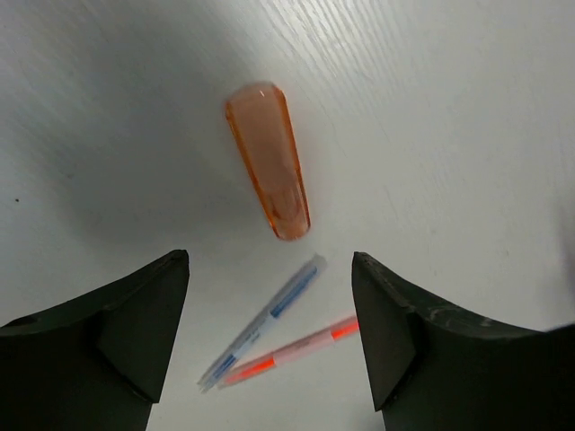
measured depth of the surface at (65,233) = 18.2 cm.
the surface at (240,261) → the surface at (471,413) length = 16.4 cm.
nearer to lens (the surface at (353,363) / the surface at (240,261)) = The surface at (240,261).
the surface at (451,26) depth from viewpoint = 15.6 cm.
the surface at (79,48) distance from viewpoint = 13.7 cm.
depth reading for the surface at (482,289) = 27.2 cm.
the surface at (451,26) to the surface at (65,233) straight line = 21.2 cm.
